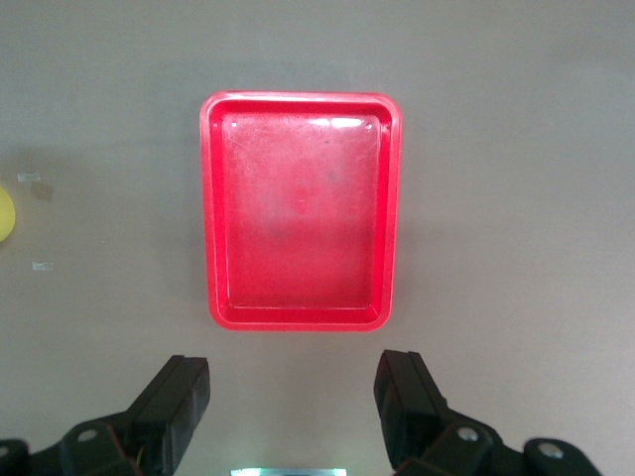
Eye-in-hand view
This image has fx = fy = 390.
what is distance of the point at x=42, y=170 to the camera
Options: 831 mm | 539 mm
539 mm
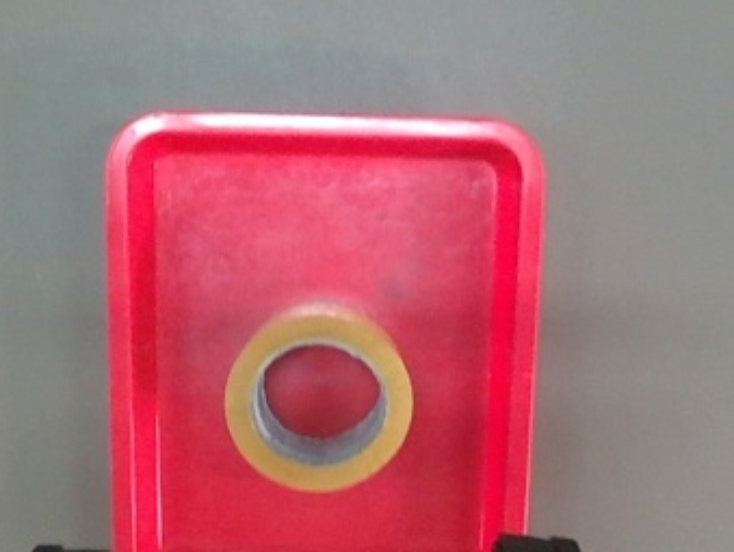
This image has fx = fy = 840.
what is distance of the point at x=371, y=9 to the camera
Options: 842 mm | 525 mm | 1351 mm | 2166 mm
525 mm
